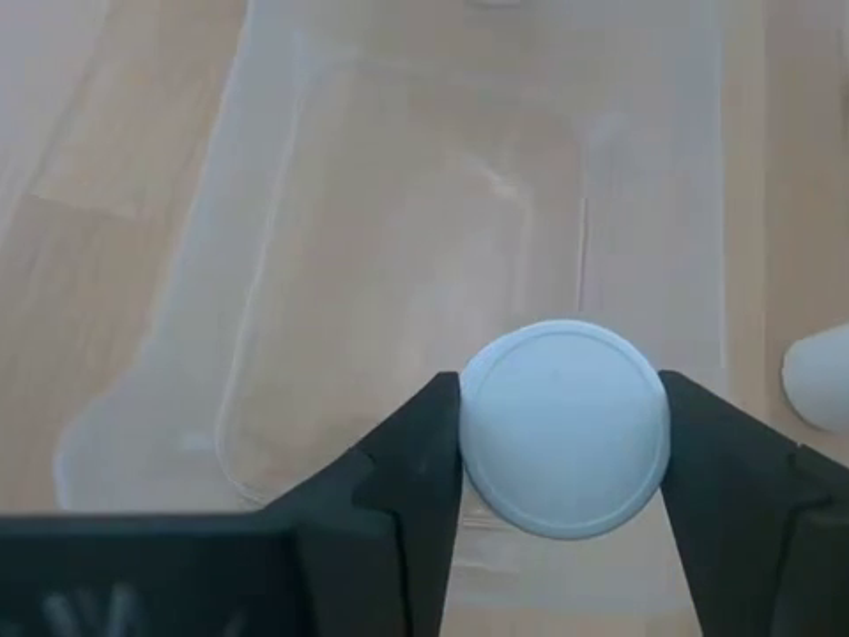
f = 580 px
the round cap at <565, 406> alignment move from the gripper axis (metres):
right: 0.002, up: 0.009
